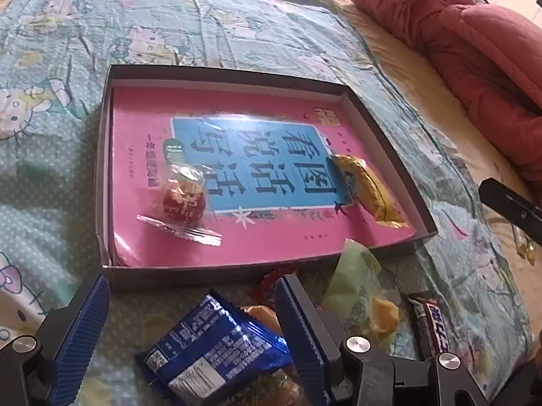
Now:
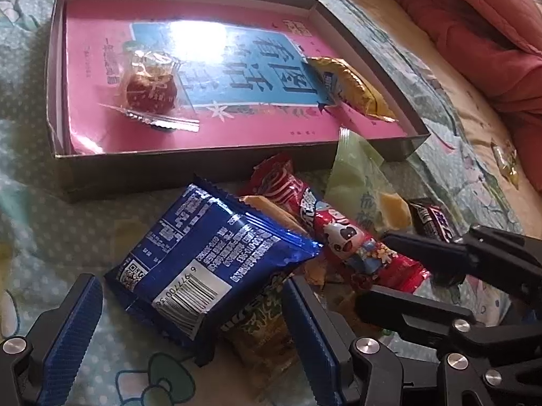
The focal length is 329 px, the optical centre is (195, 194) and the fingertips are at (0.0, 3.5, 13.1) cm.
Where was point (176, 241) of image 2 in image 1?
[191, 341]
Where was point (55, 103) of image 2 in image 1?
[102, 209]
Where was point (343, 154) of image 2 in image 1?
[343, 266]
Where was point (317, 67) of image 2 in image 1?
[339, 165]
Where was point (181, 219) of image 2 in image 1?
[197, 324]
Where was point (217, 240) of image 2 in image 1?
[221, 345]
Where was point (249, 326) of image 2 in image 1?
out of view
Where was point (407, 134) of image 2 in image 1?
[414, 235]
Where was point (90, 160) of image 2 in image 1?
[130, 271]
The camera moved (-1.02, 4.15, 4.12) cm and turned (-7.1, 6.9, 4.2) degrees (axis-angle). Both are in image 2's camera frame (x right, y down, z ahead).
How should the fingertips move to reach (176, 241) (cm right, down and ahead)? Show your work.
Match in image 1: (191, 341)
Lens distortion: too large to triangulate
Estimated depth ≈ 14.0 cm
Right of the camera = (x − centre x) × depth / focal length = (176 − 195) × 14.0 / 329 = -0.8 cm
Down from the camera = (y − centre y) × depth / focal length = (241 − 194) × 14.0 / 329 = 2.0 cm
From the fingertips = (right, down, depth) − fingertips = (-0.8, 2.0, 14.0) − (0.0, 3.5, 13.1) = (-0.8, -1.5, 0.9) cm
Between the fingers? maybe
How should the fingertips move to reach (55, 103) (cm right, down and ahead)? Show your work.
Match in image 1: (102, 209)
Lens distortion: too large to triangulate
Estimated depth ≈ 17.0 cm
Right of the camera ≈ -8.0 cm
Down from the camera ≈ -5.2 cm
From the fingertips = (right, down, depth) − fingertips = (-8.0, -5.2, 17.0) − (0.0, 3.5, 13.1) = (-8.0, -8.7, 3.9) cm
Between the fingers? no
